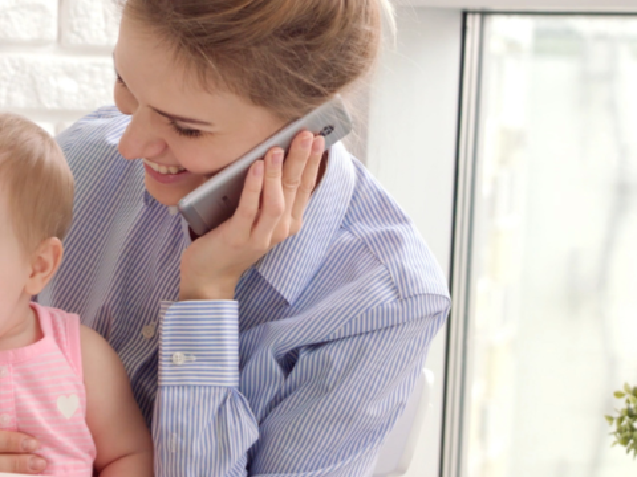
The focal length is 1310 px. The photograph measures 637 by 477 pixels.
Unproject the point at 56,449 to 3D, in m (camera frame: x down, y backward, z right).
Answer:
(0.21, -1.33, -0.26)

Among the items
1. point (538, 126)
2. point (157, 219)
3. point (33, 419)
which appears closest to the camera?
point (33, 419)

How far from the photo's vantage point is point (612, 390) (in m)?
2.21

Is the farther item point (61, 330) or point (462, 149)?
point (462, 149)

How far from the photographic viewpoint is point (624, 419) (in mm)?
1885

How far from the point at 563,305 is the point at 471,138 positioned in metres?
0.36

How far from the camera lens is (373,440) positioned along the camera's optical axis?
4.56 ft

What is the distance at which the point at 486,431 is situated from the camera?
8.02 ft

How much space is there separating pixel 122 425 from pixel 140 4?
0.46 m

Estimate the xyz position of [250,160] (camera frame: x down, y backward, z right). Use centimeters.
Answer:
(-9, -144, -7)

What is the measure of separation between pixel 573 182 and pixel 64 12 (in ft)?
2.97

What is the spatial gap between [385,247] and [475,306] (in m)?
1.04

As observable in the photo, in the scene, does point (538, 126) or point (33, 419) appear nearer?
point (33, 419)

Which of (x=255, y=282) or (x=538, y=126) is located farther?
(x=538, y=126)

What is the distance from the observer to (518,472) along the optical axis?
2386 mm

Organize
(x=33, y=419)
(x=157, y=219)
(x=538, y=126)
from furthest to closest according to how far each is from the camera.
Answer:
(x=538, y=126)
(x=157, y=219)
(x=33, y=419)

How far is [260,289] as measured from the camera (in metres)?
1.48

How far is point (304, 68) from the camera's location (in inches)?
56.8

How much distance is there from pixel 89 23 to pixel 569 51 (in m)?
0.82

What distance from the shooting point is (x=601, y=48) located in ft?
7.24

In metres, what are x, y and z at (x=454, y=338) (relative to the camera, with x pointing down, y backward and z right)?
(0.19, -2.46, 0.25)

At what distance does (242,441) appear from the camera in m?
1.36

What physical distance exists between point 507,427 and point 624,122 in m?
0.60
